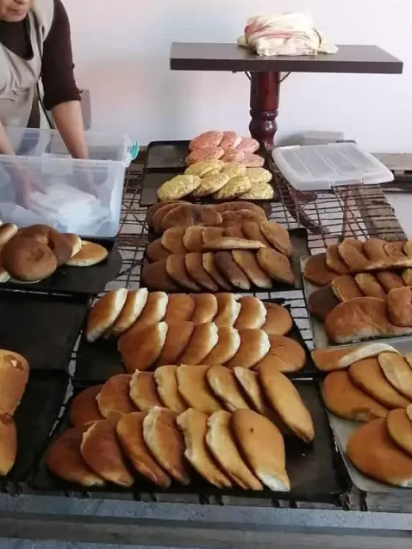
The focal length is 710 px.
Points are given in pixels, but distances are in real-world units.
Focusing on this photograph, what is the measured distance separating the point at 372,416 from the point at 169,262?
695 mm

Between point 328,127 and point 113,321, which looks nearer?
point 113,321

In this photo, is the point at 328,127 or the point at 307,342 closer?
the point at 307,342

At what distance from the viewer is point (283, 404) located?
1321 millimetres

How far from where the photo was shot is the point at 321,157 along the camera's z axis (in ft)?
8.62

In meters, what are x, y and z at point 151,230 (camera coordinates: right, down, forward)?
(-0.16, -0.13, 2.12)

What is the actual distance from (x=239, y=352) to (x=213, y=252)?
0.46 meters

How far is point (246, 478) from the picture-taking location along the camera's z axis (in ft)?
3.88

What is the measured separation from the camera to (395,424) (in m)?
1.26

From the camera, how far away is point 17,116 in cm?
243

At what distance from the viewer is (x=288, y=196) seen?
2.50 m

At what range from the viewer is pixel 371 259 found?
71.5 inches

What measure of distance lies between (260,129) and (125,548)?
2.05m

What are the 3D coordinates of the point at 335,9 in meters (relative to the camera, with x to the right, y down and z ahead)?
(0.81, -1.65, 4.38)

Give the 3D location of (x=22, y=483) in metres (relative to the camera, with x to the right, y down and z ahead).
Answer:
(-0.31, 0.36, 1.22)

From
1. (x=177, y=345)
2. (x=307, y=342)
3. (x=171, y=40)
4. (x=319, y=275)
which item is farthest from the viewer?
(x=171, y=40)

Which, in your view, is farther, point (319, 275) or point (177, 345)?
point (319, 275)

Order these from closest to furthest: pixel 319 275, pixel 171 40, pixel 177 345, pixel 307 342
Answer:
pixel 177 345, pixel 319 275, pixel 307 342, pixel 171 40

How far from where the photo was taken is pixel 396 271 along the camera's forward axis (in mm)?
1786

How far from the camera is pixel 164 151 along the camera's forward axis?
2847 mm

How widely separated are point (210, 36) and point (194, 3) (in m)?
0.23

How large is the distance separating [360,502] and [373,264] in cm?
70

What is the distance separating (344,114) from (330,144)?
2001 millimetres
